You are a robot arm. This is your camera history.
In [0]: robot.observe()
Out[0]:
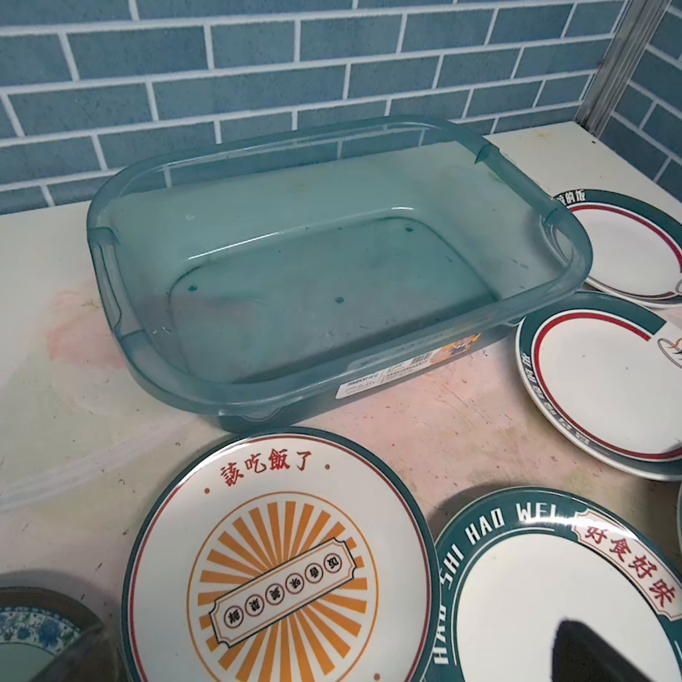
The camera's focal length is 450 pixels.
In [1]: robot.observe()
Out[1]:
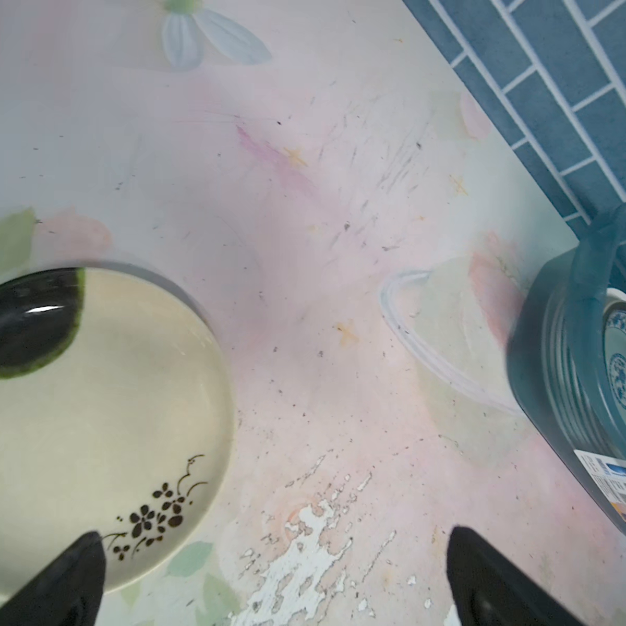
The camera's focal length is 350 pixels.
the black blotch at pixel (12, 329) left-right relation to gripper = left
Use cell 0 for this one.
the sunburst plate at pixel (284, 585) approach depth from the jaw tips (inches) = 5
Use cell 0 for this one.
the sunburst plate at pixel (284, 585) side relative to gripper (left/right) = left
